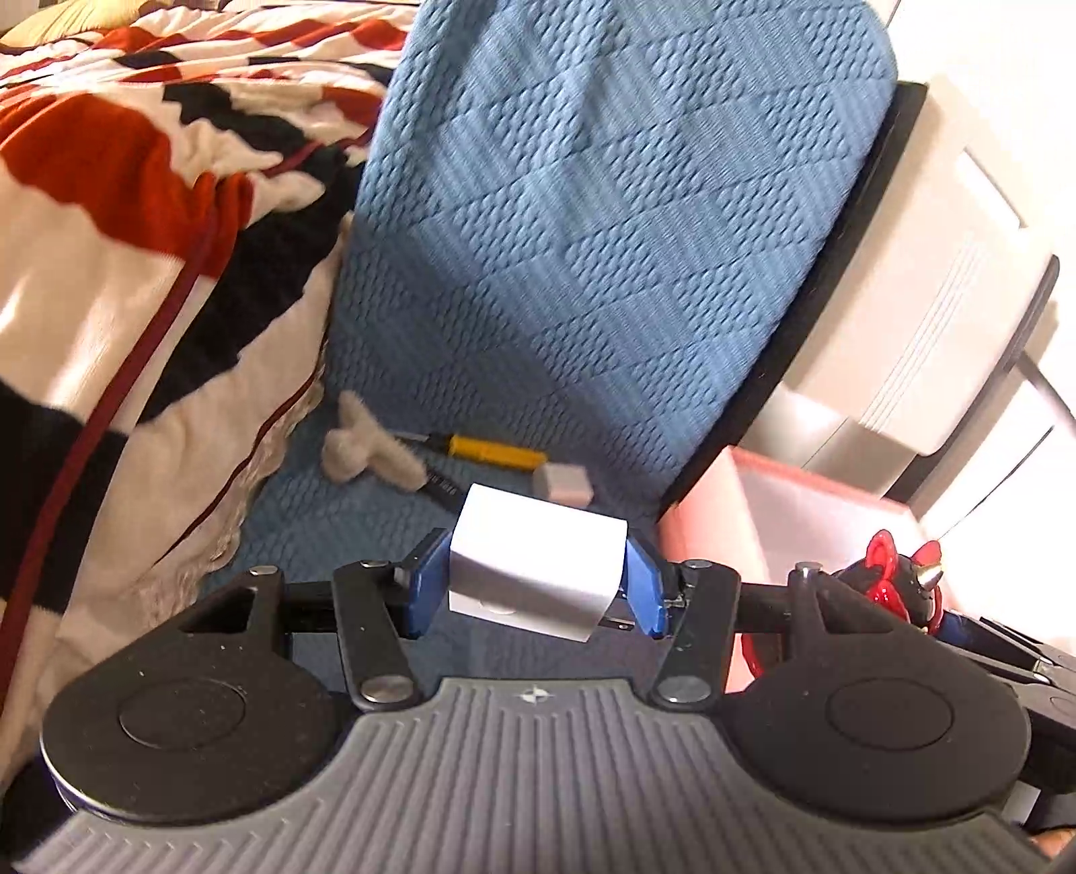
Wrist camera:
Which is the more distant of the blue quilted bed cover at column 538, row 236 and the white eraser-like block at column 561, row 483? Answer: The white eraser-like block is further.
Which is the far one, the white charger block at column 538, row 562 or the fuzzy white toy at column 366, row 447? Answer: The fuzzy white toy is the farther one.
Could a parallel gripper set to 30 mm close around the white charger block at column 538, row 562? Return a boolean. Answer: False
